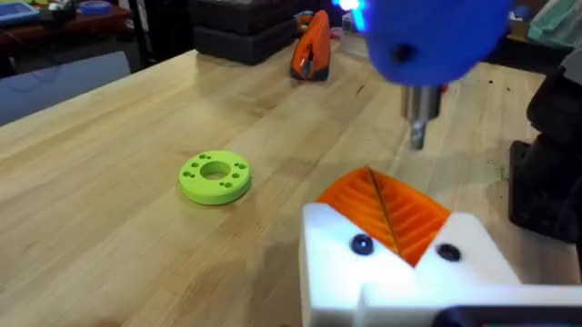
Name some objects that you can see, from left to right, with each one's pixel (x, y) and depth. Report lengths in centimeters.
green round disc: [217, 177]; 43.3 cm
black plastic case: [254, 49]; 72.1 cm
orange handheld tool: [311, 58]; 65.7 cm
blue electric screwdriver: [422, 46]; 8.1 cm
black plastic stand: [546, 179]; 40.5 cm

